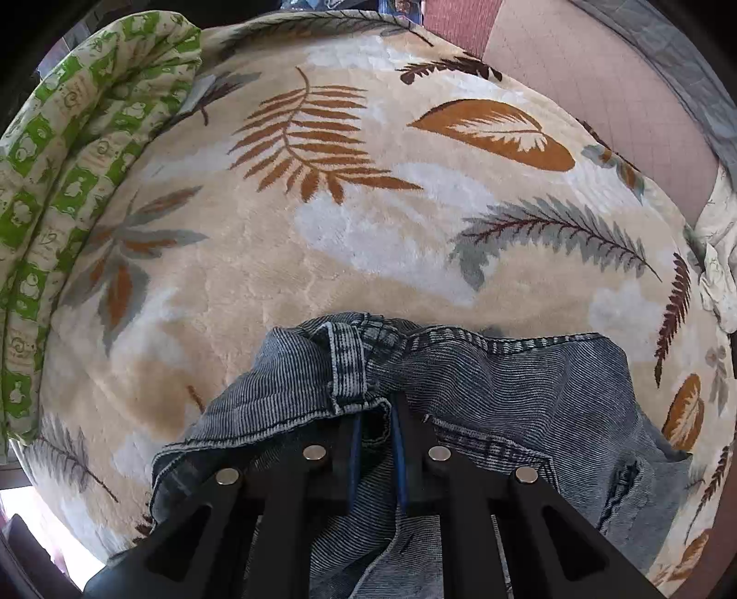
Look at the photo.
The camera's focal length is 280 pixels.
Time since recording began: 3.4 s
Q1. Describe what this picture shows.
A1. A gripper reaches toward a crumpled piece of denim clothing lying on a beige cloth printed with leaves, with a green and white patterned fabric at the left.

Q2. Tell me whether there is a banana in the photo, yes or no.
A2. No, there is no banana in the photo.

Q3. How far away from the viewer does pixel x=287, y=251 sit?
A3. Approx. 0.159 meters.

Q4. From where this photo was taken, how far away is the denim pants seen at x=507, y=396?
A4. Approx. 0.137 meters.

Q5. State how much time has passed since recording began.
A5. 3.4 s have passed since recording began.

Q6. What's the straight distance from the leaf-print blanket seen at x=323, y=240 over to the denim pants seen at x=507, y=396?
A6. Approx. 0.138 meters.

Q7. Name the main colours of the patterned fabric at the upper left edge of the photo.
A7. It is mainly green and white.

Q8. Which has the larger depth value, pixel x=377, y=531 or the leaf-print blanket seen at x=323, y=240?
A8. The leaf-print blanket seen at x=323, y=240.

